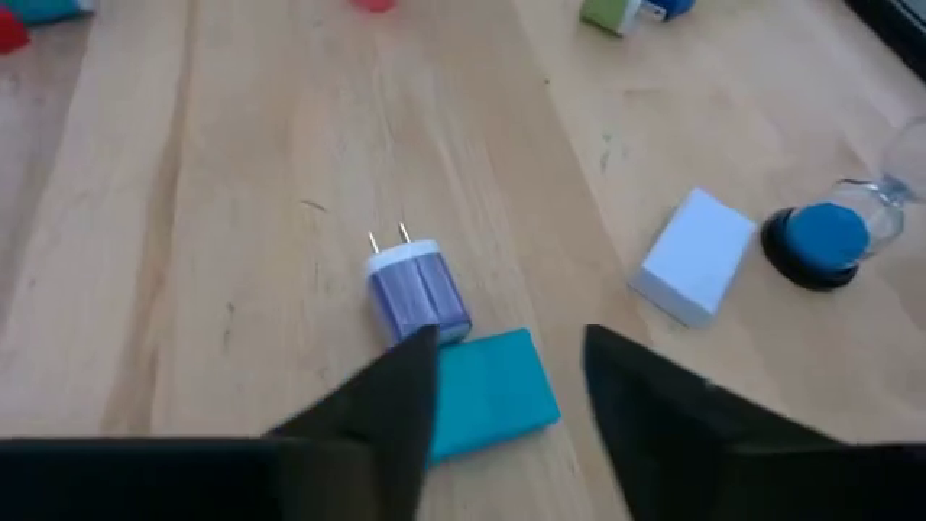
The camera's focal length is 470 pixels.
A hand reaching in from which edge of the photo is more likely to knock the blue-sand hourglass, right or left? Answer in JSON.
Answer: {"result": "right"}
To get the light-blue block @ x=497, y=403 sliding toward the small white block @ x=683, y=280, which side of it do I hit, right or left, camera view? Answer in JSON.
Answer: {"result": "left"}
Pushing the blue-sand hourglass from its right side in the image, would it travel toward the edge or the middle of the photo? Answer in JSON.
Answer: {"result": "the middle"}
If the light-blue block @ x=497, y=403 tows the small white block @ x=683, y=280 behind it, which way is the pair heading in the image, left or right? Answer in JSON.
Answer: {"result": "left"}
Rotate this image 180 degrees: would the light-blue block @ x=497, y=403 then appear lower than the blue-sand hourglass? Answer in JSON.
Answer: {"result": "no"}
